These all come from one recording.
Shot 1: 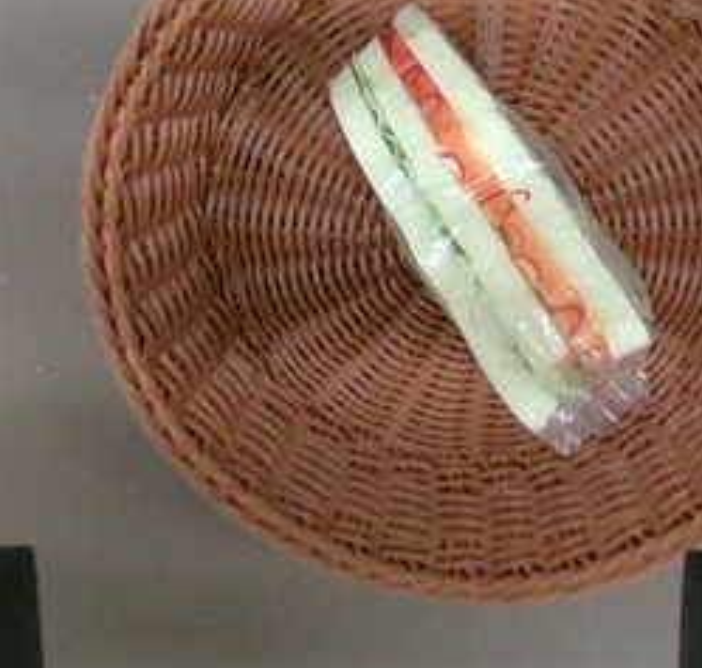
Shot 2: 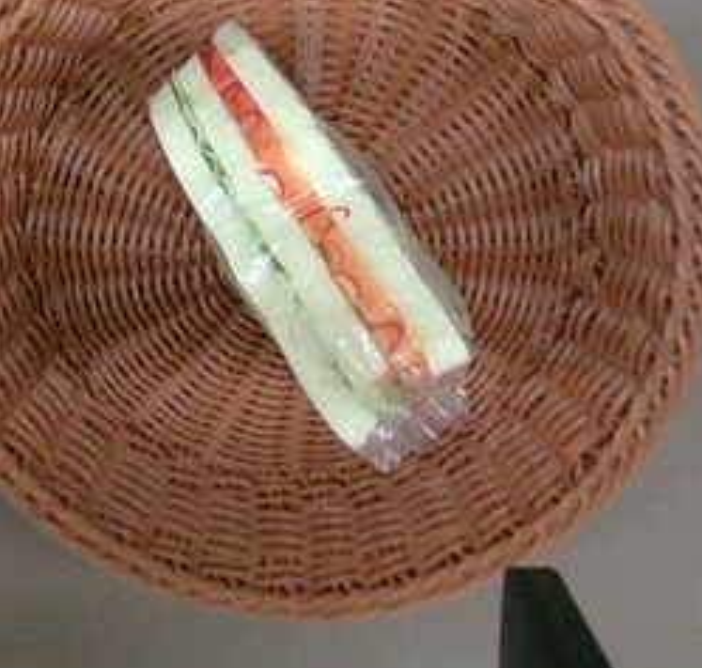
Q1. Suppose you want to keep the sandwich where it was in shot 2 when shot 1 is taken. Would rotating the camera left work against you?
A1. yes

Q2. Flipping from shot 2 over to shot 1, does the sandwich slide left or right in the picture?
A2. right

